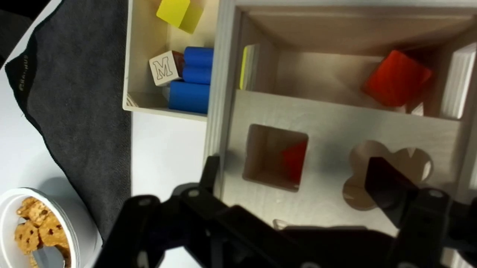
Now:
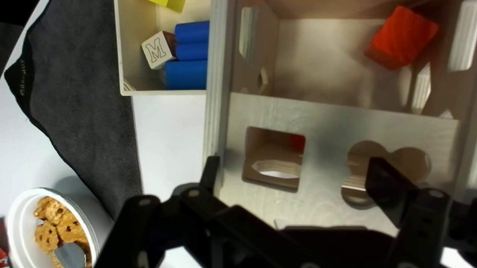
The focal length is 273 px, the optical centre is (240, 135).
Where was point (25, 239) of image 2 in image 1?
[4, 237]
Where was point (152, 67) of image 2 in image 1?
[157, 84]
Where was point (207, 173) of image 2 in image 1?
on the gripper
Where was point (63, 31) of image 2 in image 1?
[72, 34]
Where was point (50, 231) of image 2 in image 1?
[31, 232]
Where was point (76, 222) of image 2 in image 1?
[59, 226]
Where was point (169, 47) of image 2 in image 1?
[176, 67]
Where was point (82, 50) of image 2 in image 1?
[88, 55]
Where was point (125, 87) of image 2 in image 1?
[127, 102]
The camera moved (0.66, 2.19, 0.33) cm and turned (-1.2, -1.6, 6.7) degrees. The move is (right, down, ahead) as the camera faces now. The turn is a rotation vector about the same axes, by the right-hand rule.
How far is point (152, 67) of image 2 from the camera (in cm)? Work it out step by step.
Match in image 1: (157, 84)
Lens distortion: small
Without the rotation = (157, 84) rotated by (1.2, 1.6, -6.7) degrees = (159, 88)
Shift in y = 88 − 67 = 21 px
Pixels from centre = 88 − 135 = -47 px
Depth = (focal length × move down − pixels from centre × move ahead) ÷ shift = (273 × 2.19 − (-47) × 0.33) ÷ 21 = (597.87 − (-15.51)) ÷ 21 = 613.38 ÷ 21 = 29.2 cm
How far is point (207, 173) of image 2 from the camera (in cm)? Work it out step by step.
Match in image 1: it moves with the camera, so can't triangulate
Depth by eye ≈ 13.3 cm
